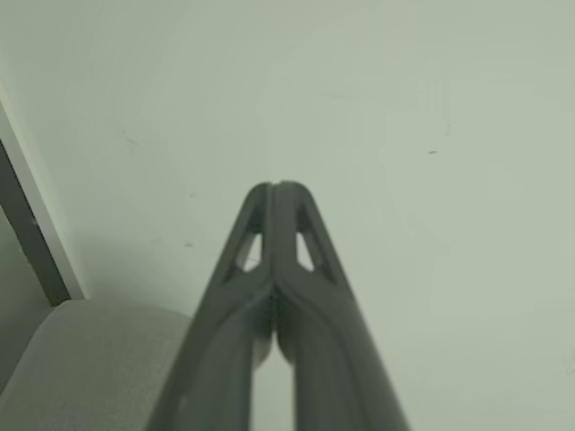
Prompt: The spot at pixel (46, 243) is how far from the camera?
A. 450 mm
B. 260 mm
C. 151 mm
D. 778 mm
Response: D

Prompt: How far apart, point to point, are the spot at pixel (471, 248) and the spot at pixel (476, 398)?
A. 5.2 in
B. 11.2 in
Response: B

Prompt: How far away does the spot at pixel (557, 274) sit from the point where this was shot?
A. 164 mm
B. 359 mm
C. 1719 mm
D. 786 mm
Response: D

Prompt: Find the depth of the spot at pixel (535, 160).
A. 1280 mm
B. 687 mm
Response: B

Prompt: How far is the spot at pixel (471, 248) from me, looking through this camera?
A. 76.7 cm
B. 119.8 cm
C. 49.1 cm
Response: A

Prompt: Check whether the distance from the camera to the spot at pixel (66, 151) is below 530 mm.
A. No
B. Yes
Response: A

